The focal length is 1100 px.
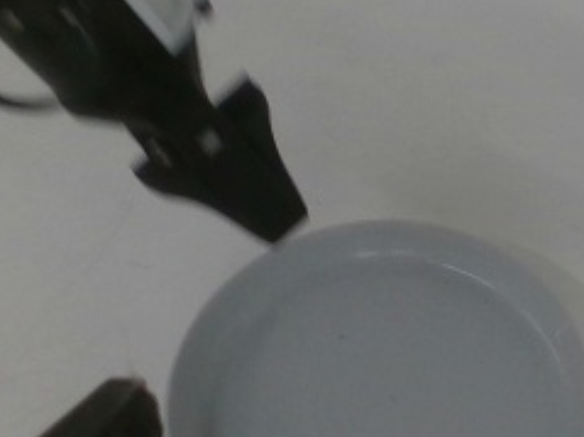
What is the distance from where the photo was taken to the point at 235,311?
0.544 meters

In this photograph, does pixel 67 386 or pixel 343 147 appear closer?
pixel 67 386

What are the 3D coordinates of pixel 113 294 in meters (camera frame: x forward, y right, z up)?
(0.579, -0.090, -0.038)

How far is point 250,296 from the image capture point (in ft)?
1.797

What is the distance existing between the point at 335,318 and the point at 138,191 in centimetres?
14.4

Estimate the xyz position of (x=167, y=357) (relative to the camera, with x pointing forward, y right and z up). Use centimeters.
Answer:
(55.2, -6.0, -6.7)

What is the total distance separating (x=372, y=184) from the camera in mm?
606

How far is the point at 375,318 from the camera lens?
0.547m

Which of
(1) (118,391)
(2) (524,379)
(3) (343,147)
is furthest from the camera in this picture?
(3) (343,147)

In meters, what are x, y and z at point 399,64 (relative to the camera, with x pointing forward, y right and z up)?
(0.666, 0.065, 0.094)

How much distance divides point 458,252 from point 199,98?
192 millimetres

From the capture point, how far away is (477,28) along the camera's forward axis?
0.685 metres

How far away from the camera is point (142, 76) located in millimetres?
399

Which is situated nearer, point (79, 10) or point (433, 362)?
point (79, 10)

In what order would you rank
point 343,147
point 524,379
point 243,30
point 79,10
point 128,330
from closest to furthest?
1. point 79,10
2. point 524,379
3. point 128,330
4. point 343,147
5. point 243,30

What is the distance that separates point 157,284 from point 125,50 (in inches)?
8.11

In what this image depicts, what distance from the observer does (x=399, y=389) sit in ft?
1.714

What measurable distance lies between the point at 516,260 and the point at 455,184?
0.060m

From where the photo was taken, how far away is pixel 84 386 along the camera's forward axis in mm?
547

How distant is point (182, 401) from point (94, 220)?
141mm

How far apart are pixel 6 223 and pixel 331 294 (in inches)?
7.32

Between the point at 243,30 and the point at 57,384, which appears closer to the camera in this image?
the point at 57,384

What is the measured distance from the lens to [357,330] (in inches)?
21.40
